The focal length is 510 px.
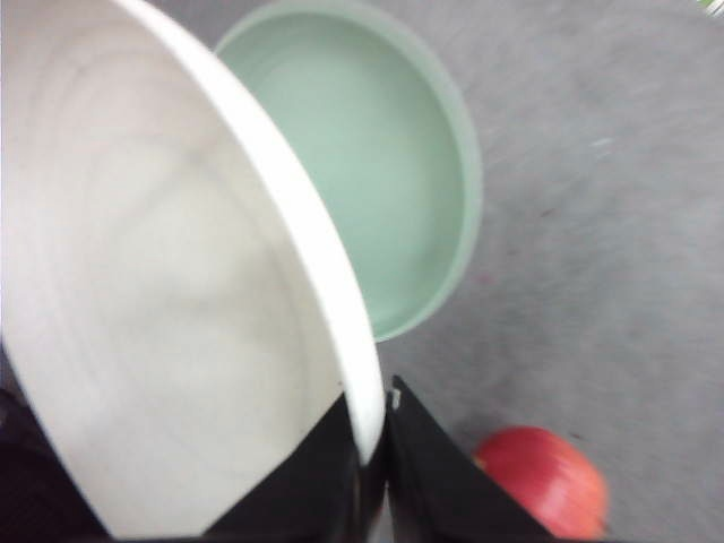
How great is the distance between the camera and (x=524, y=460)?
11.78 inches

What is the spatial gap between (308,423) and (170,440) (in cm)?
7.8

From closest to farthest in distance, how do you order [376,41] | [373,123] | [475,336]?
[376,41] → [373,123] → [475,336]

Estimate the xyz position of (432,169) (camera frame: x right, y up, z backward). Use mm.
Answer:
(31, 56, -282)

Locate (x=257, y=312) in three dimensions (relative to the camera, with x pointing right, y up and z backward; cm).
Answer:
(-3.6, -1.3, -15.3)

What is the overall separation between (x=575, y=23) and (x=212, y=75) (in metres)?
0.576

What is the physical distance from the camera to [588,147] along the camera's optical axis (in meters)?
0.487

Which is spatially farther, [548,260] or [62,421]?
[548,260]

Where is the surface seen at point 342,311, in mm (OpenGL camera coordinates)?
(-6, -7, -91)

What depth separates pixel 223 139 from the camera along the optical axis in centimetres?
13.6

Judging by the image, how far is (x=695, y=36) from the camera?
1.889 ft

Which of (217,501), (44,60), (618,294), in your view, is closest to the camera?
(44,60)

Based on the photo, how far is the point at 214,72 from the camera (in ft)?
0.287

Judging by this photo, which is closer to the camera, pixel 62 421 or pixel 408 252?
pixel 62 421

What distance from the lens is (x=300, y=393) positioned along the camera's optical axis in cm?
15.0

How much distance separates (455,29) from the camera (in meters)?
0.525

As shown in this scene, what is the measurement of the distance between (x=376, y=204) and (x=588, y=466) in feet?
0.658

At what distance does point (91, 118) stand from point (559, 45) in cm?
50.2

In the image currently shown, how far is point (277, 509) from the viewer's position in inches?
2.92

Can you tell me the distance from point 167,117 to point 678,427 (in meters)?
0.407

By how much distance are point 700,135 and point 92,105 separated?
54.9 cm

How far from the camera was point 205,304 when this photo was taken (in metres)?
0.168

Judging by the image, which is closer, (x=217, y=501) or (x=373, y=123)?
(x=217, y=501)
